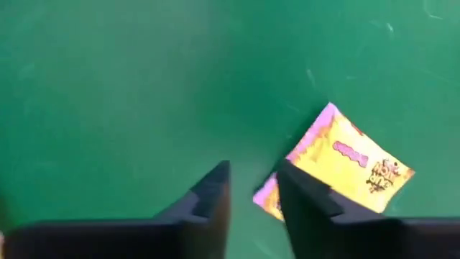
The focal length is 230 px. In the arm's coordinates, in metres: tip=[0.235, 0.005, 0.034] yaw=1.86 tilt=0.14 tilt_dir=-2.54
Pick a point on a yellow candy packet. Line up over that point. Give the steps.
Yellow candy packet: pixel (344, 165)
Going straight down, the gripper lands at: (253, 145)
Offset right in the picture ≈ 0.059 m
Offset up in the picture ≈ -0.012 m
Picture right, in the arm's axes = (cos(yaw), sin(yaw)) = (cos(1.86), sin(1.86)) = (-0.285, 0.958)
Picture up, in the arm's axes = (-sin(yaw), cos(yaw)) = (-0.958, -0.285)
Move = offset right · picture right + offset up · picture up = 0.059 · (-0.285, 0.958) + (-0.012) · (-0.958, -0.285) = (-0.005, 0.060) m
New position = tip + move = (0.235, 0.005) + (-0.005, 0.060) = (0.230, 0.065) m
Length of the move = √((-0.005)² + 0.060²) = 0.060 m
Lined up already (within 0.02 m)? 0.060 ≥ 0.02, so no
